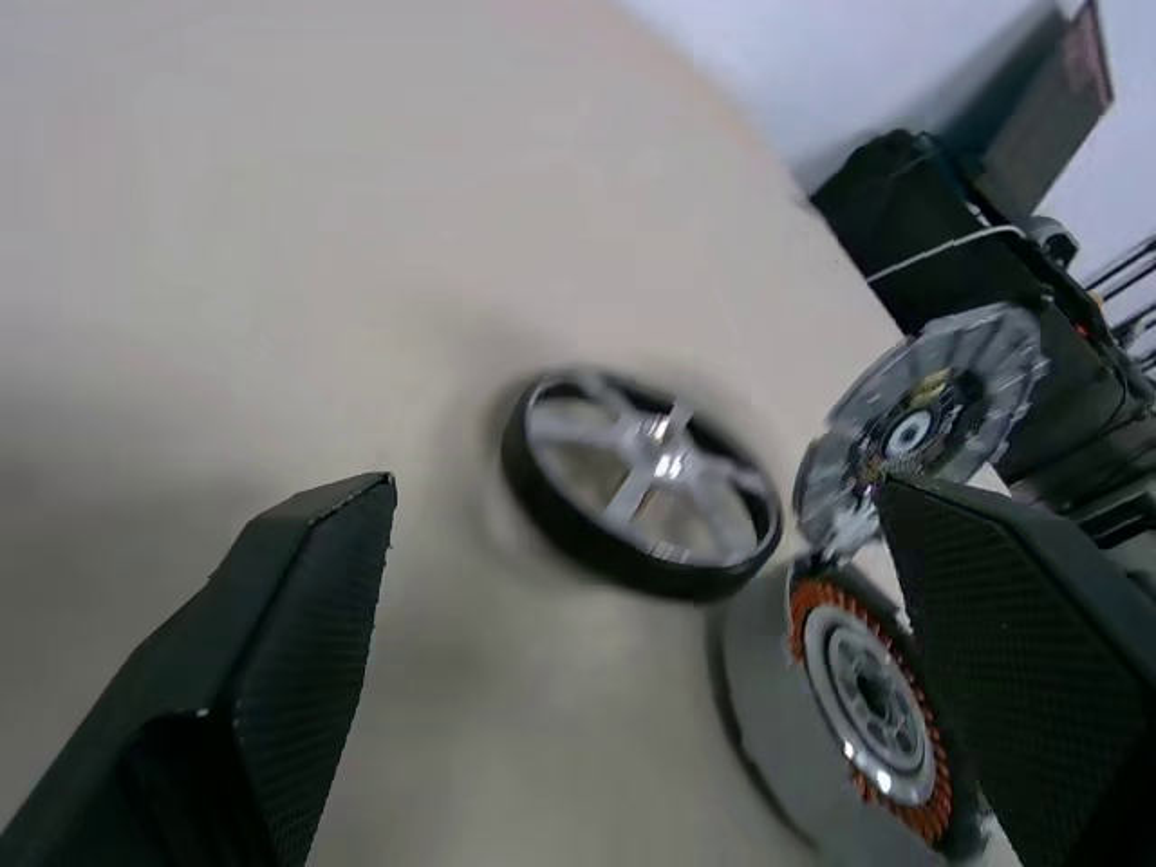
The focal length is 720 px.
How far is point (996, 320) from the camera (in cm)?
19.6
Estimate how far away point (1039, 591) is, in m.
0.067
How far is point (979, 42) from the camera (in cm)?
91.4
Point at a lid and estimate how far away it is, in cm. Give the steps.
Position in the image: (932, 410)
Opposite edges: (797, 510), (1039, 336)
Size in the image = sqrt((1039 - 797)^2 + (510 - 336)^2) = 298 px
Real size ≈ 9.0 cm
Distance = focal length * real size / size in the image = 720 * 9.0 / 298 = 21.7 cm
